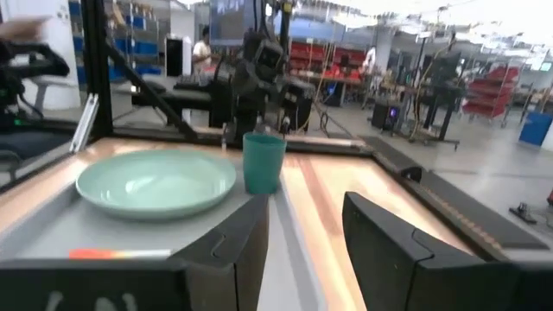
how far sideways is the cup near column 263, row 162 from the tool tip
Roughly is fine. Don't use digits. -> left four centimetres
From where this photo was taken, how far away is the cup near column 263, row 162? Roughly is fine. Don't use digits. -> forty-nine centimetres
